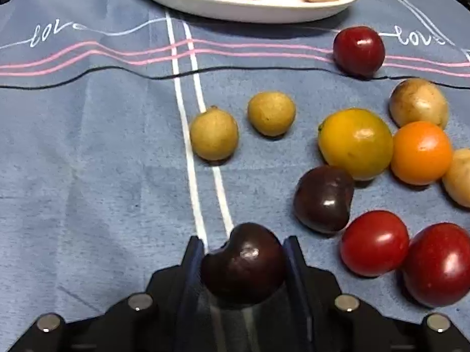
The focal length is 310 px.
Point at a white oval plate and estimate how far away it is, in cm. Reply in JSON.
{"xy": [293, 9], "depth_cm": 22.2}
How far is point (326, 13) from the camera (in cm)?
24.5
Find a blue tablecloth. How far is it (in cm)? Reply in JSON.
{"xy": [40, 173], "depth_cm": 14.4}
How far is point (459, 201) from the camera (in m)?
0.15
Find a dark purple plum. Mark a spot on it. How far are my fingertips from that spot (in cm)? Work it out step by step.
Where the fingertips would meet: at (241, 245), depth ≈ 13.1 cm
Dark purple plum: at (243, 266), depth ≈ 10.6 cm
Forward = object depth - fingertip depth = 10.6 - 13.1 = -2.5 cm
Right of the fingertips ≈ 0.1 cm
Down from the fingertips ≈ 0.1 cm
Straight-line distance = √(forward² + right² + down²) = √((-2.5)² + 0.1² + 0.1²) = 2.5 cm
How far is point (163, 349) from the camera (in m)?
0.07
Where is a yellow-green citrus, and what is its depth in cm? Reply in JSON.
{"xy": [356, 143], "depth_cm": 14.7}
